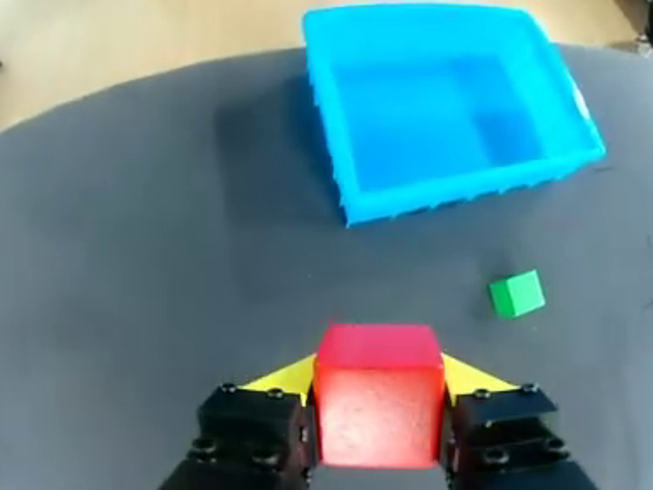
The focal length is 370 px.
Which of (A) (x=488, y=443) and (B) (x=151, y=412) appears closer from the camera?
(A) (x=488, y=443)

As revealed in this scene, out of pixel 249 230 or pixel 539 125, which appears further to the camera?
pixel 539 125

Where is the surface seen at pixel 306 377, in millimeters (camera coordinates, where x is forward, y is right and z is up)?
(101, -7, -38)

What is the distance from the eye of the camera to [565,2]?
1.352 m

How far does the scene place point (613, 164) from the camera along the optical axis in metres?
0.312

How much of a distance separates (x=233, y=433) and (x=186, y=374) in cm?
20.2

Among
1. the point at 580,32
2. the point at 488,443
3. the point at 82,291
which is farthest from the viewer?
the point at 580,32

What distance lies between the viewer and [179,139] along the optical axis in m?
0.296

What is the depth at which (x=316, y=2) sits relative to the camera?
1222 mm

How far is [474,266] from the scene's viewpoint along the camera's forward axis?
0.921ft

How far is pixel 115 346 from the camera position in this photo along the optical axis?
251 mm

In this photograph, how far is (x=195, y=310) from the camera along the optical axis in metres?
0.266

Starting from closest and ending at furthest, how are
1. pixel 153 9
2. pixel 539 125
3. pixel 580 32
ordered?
pixel 539 125, pixel 153 9, pixel 580 32

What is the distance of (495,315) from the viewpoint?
0.272 metres

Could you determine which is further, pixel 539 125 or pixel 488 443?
pixel 539 125

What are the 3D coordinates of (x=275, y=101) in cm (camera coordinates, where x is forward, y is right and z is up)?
(30.7, -4.8, 12.6)

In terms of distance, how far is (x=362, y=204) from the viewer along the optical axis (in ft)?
0.703

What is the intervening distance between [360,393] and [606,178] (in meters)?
0.382

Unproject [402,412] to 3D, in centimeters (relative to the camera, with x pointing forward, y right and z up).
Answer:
(8.8, 1.8, -4.4)

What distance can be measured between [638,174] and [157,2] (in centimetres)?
173.0

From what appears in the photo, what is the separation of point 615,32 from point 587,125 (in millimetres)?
2131

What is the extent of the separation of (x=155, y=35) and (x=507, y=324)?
1.519 meters

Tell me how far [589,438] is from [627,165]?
310 mm
